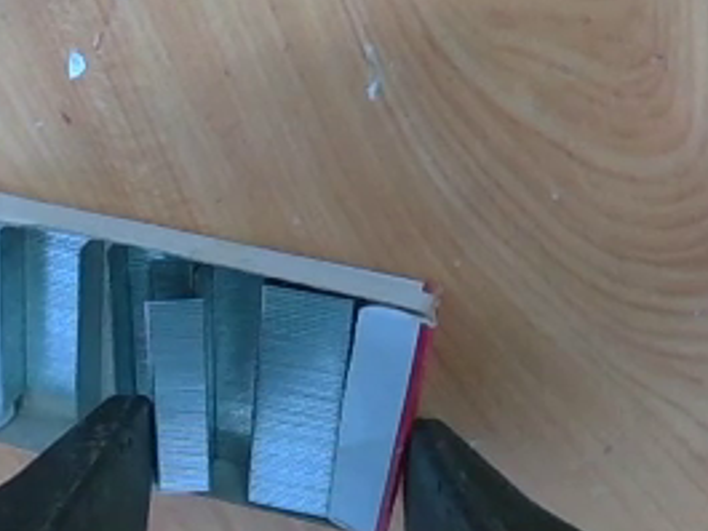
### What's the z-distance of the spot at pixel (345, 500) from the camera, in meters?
About 0.14 meters.

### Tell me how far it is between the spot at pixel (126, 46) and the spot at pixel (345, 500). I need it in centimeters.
About 7 centimeters.

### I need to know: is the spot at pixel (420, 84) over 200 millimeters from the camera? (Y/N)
N.

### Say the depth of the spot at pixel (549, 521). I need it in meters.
About 0.10 meters.

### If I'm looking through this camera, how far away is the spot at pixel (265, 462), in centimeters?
About 15 centimeters.

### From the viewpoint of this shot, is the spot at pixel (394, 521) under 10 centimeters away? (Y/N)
N.

